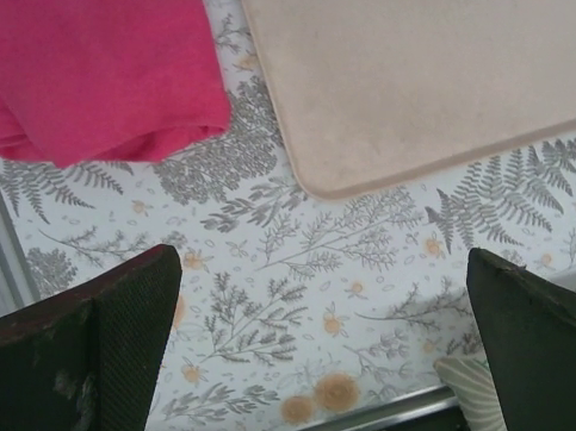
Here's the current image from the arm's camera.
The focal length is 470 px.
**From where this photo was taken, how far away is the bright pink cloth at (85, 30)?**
It's about 35.4 cm away.

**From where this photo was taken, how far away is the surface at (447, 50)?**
It's about 39.4 cm away.

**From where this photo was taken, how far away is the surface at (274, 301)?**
It's about 43.5 cm away.

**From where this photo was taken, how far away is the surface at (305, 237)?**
It's about 42.5 cm away.

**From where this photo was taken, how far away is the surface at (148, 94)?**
It's about 37.1 cm away.

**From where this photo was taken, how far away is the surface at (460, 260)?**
It's about 42.3 cm away.

